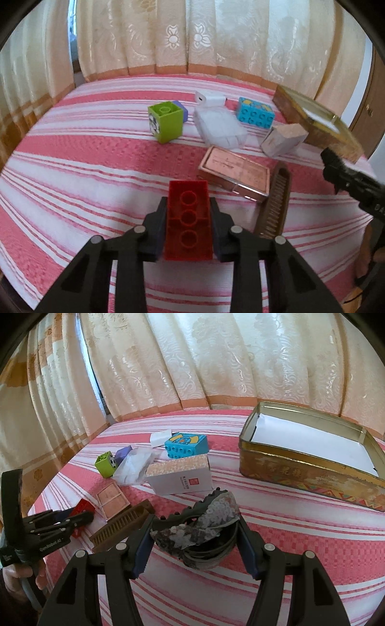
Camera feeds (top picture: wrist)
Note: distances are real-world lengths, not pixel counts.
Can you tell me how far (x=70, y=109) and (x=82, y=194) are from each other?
0.27 metres

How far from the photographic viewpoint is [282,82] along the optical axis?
37.3 cm

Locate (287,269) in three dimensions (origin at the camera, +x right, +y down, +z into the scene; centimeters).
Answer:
(4.6, 4.8, 4.2)

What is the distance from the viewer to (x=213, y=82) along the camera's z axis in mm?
369

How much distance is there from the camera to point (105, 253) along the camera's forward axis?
0.06m

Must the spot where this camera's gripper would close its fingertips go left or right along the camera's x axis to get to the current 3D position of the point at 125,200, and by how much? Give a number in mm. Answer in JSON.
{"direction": "left", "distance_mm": 61}

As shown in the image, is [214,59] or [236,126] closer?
[236,126]

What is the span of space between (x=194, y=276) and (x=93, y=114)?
0.30 metres

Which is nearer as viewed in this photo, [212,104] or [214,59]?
[212,104]

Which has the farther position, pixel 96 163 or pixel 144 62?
pixel 144 62

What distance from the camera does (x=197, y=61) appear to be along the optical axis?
0.36m

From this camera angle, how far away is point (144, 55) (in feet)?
1.13

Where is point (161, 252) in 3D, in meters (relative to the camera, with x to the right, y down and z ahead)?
(-0.016, 0.052, 0.075)

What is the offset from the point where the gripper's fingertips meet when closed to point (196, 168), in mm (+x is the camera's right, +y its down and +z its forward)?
(9, -31, 32)

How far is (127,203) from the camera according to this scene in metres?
0.13

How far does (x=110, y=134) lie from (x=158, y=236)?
17.3 centimetres

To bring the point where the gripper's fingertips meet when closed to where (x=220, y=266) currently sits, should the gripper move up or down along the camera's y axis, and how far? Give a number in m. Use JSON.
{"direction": "down", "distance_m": 0.049}

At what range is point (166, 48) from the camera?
325 mm

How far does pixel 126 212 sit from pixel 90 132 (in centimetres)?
15.5

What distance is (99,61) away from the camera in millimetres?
335

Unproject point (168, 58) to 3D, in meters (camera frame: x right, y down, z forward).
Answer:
(-0.057, -0.315, 0.352)

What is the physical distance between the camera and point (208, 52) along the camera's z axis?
32.8cm

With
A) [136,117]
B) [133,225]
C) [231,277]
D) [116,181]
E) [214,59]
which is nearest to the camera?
[231,277]

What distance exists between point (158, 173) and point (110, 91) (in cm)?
30.0

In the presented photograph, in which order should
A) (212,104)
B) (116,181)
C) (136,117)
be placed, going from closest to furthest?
(116,181) → (136,117) → (212,104)

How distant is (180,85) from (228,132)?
0.23 m

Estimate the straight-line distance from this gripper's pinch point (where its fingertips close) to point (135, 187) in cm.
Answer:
5.5
